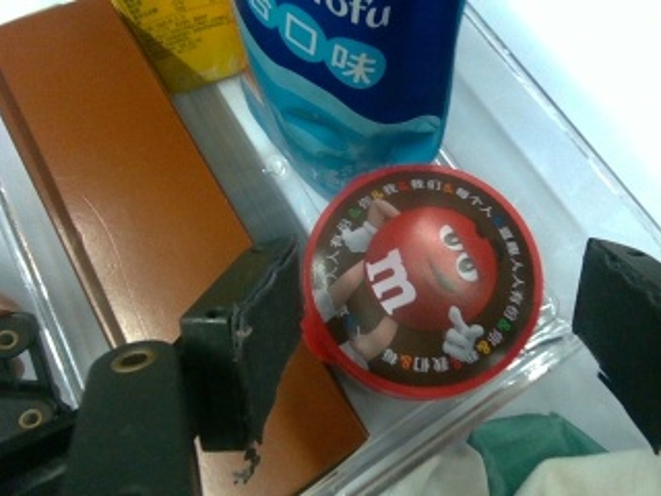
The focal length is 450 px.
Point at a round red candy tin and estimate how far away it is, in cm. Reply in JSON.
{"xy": [422, 273], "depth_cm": 11.8}
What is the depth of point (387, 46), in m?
0.102
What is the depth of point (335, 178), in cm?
17.5
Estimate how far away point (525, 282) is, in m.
0.120
